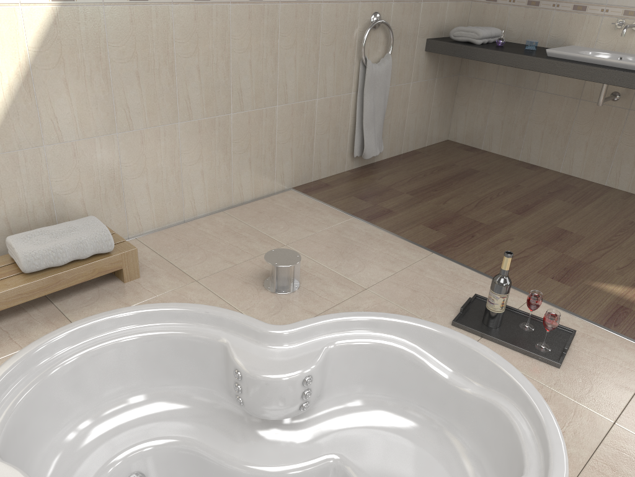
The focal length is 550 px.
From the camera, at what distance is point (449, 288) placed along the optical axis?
2340mm

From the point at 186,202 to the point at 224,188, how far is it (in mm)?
237

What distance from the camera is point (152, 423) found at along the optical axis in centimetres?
209

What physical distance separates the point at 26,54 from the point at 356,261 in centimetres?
154

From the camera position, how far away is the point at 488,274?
8.11 feet

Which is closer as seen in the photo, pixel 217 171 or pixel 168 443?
pixel 168 443

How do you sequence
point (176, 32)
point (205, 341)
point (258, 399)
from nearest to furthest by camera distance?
point (258, 399) < point (205, 341) < point (176, 32)

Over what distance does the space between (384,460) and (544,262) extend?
4.07 feet

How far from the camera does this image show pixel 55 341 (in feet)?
6.13

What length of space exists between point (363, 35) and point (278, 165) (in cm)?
92

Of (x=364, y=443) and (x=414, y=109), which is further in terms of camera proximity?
(x=414, y=109)

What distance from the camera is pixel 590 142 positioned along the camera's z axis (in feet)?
11.8

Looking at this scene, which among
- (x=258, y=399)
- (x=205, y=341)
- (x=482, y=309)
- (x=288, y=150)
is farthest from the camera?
(x=288, y=150)

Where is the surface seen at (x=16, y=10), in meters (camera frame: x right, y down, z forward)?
(-1.05, -0.79, 1.91)

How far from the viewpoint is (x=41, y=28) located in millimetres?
1987

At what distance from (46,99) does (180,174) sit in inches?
27.6

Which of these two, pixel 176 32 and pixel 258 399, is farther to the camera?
pixel 176 32

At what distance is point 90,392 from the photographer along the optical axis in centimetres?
199

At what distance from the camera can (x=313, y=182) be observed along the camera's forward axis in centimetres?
335

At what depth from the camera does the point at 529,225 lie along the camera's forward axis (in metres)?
2.98

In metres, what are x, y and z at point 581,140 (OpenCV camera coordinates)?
(1.75, -0.65, 3.63)

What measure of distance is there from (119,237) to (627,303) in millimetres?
2145

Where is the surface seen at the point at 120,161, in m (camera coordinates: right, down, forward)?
(-0.86, -0.33, 2.40)
